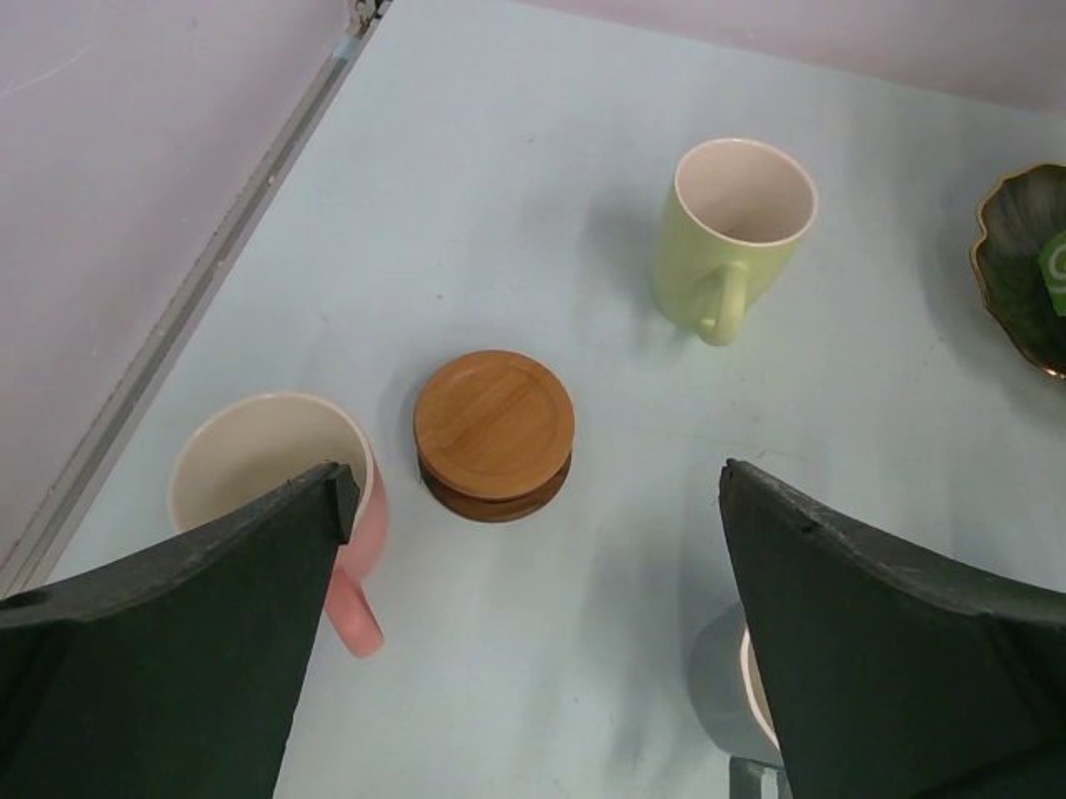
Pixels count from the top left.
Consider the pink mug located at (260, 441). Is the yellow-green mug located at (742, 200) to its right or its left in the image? right
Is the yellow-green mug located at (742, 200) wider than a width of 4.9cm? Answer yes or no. yes
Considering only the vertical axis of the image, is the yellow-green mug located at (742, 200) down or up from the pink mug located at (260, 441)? up
